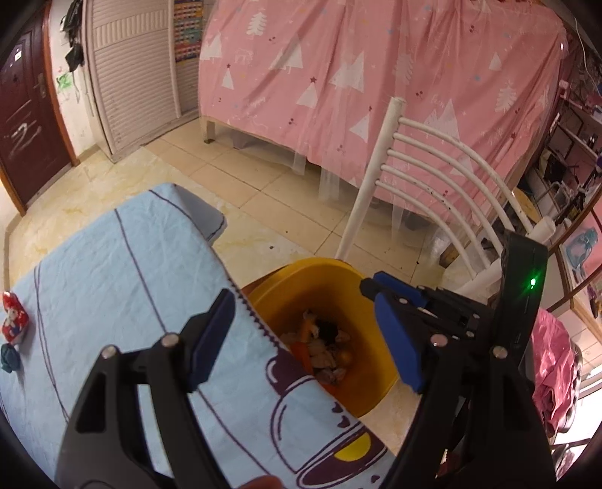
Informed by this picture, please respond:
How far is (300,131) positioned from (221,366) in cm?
123.1

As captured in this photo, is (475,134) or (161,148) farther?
(161,148)

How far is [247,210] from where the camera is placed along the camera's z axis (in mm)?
1277

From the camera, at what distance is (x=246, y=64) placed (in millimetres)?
1073

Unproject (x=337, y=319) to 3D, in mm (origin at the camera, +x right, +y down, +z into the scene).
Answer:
(66, 161, 436)

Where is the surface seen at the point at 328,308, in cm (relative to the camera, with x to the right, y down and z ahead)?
(4.6, 13.6, 43.3)

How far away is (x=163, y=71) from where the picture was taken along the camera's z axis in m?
1.325

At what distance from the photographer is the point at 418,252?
1.252 metres

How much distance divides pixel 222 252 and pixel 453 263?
1.261m

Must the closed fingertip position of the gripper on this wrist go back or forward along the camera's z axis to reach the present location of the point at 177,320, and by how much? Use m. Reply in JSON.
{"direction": "forward", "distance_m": 0.035}

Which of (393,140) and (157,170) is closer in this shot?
(393,140)

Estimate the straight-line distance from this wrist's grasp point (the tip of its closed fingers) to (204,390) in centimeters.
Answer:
11.0

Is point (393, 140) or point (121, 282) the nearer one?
point (121, 282)

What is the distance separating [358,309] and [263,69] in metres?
1.326

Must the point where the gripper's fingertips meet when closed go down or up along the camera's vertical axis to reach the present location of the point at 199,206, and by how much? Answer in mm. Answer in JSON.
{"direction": "up", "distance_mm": 89}

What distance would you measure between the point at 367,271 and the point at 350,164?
55.1 centimetres

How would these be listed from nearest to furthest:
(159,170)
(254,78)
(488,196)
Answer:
(488,196), (254,78), (159,170)

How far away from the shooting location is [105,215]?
8.48 inches

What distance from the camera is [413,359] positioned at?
0.224 ft

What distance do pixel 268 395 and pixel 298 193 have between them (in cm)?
132.4

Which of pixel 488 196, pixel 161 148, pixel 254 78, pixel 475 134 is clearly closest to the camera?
pixel 488 196

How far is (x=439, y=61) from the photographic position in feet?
2.286

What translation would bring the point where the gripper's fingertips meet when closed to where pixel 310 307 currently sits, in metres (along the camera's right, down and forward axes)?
(0.012, 0.101, 0.308)

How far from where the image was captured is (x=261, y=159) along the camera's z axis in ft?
5.187

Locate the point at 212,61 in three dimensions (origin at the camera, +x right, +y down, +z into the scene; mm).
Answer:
(-616, -1172, 1123)

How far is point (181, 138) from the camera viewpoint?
1687 millimetres

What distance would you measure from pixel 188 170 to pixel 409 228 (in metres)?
1.513
